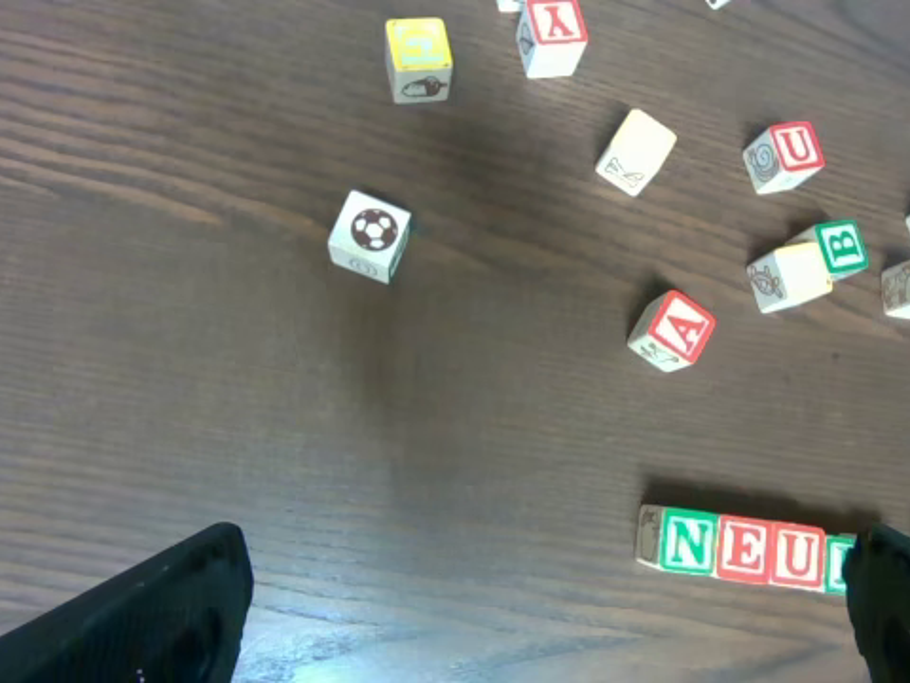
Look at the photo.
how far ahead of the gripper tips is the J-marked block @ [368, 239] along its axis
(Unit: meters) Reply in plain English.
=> The along-axis distance from the fingertips to the J-marked block @ [368, 239] works out to 0.208 meters.
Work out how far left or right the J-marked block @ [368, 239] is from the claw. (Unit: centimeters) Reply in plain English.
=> Centering the tool tip on the J-marked block @ [368, 239] calls for a sideways translation of 8.1 centimeters to the left.
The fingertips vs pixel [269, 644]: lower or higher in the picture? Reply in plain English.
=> The fingertips are higher in the picture.
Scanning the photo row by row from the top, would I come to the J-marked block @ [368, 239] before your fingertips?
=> Yes.
